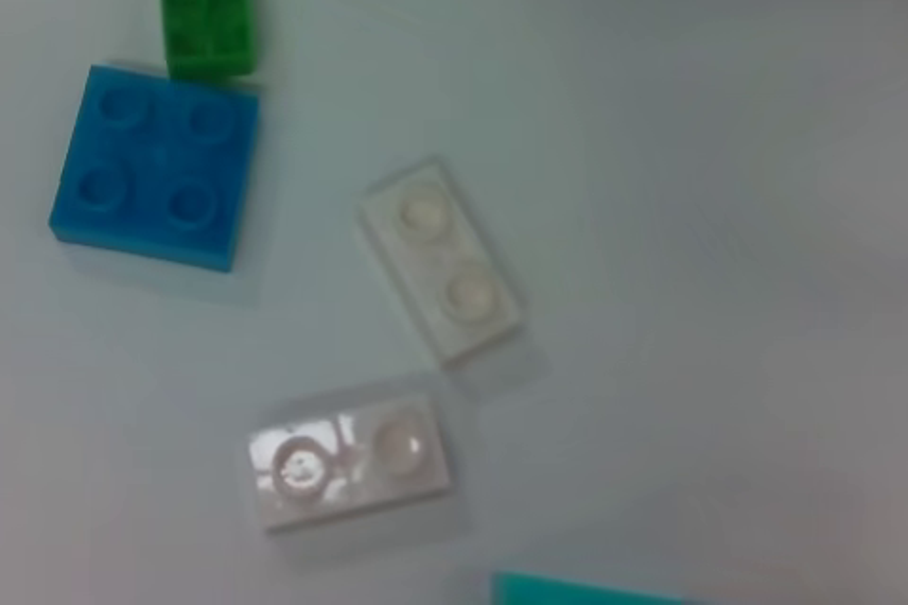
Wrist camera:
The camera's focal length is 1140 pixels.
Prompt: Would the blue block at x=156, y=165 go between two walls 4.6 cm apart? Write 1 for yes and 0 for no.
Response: 1

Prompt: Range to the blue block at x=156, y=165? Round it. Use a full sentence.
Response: The blue block at x=156, y=165 appears at a camera distance of 8 in.

